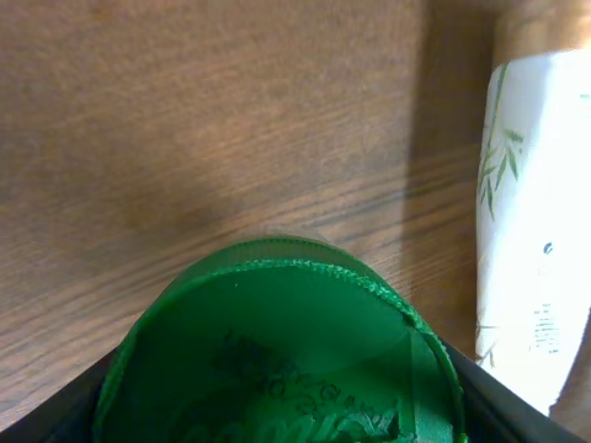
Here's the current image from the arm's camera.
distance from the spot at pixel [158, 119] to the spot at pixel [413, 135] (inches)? 5.0 in.
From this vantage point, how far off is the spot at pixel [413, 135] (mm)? 208 mm.
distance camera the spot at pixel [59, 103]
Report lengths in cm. 17.0 cm.
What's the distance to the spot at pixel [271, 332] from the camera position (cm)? 6.9 cm.
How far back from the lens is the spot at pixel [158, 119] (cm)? 18.0 cm.
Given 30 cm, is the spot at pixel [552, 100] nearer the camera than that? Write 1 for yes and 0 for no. 1
